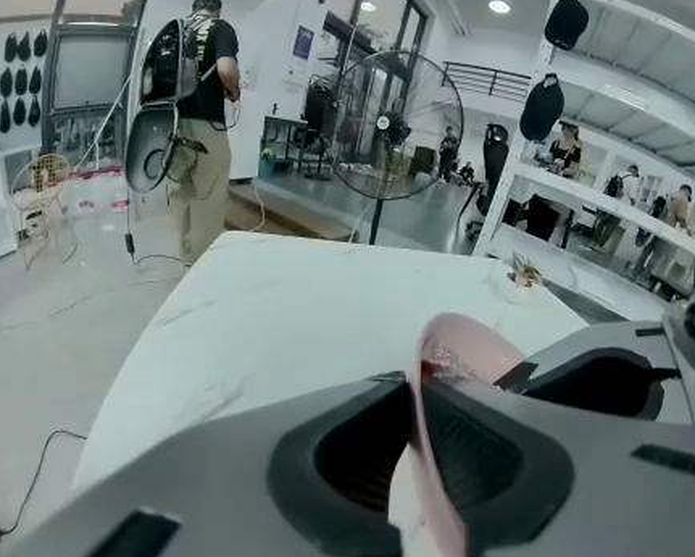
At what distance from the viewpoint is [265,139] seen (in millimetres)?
3086

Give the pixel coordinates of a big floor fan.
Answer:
(395,128)

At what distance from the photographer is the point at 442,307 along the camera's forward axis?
1.141ft

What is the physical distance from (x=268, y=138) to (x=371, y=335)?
3706mm

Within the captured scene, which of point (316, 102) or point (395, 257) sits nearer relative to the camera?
point (395, 257)

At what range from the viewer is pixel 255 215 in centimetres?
230.0

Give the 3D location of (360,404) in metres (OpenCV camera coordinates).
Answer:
(0.003, 0.044, 0.081)

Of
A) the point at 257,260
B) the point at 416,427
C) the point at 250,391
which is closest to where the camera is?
the point at 416,427

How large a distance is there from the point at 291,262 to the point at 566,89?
3.943ft

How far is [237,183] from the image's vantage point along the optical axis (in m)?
2.861

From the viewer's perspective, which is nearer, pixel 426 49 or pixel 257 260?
pixel 257 260

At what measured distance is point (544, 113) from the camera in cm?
56.8

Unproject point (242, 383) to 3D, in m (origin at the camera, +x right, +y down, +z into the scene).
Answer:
(-0.097, 0.094, 0.214)

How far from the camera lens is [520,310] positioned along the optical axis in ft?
1.171

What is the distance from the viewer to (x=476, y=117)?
5.143m

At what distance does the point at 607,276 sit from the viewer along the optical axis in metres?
0.793

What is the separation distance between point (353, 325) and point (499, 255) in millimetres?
864

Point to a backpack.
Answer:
[165, 63]
